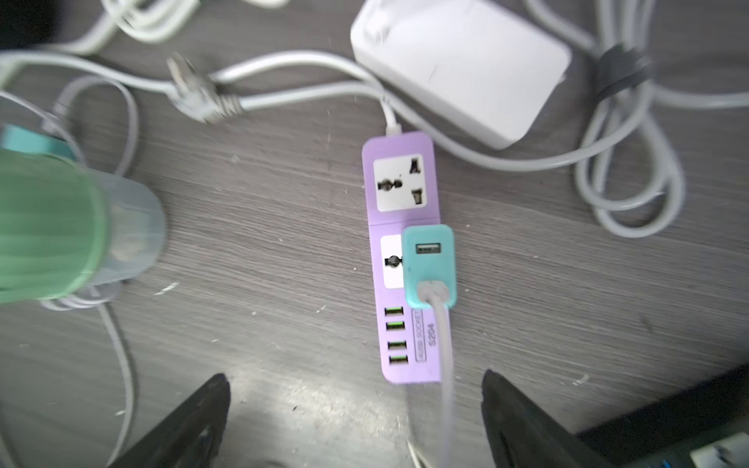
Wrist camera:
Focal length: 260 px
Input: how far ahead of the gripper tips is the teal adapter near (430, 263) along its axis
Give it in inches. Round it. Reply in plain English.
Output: In the gripper's forward direction, the gap from the tips to the teal adapter near (430, 263) measures 2 in.
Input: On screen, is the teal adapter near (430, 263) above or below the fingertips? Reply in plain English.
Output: The teal adapter near (430, 263) appears above the fingertips in the image.
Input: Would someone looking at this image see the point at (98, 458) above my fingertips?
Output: No.
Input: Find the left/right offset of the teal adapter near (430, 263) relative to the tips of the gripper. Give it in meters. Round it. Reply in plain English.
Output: The left/right displacement of the teal adapter near (430, 263) relative to the tool tip is 0.04 m right.
